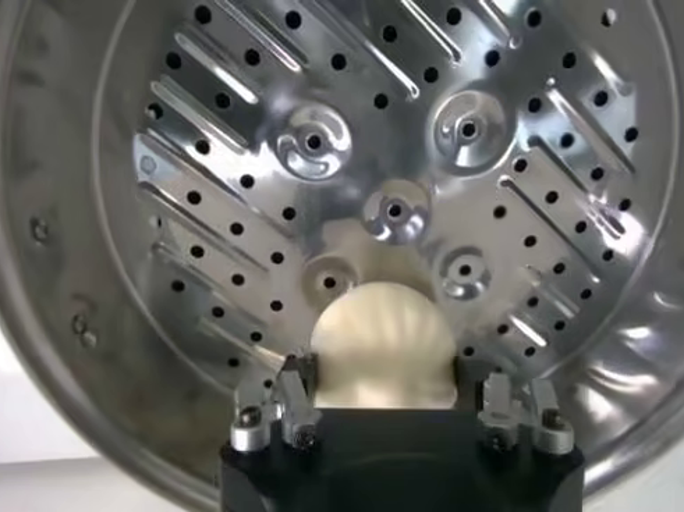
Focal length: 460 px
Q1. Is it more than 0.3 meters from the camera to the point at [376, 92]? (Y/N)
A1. N

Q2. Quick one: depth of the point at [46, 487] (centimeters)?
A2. 45.1 centimeters

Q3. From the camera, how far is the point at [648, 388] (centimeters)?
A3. 20.6 centimeters

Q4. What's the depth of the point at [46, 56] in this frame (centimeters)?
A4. 15.5 centimeters

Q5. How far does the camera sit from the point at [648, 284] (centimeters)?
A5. 23.0 centimeters

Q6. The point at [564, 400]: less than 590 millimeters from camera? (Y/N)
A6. Y

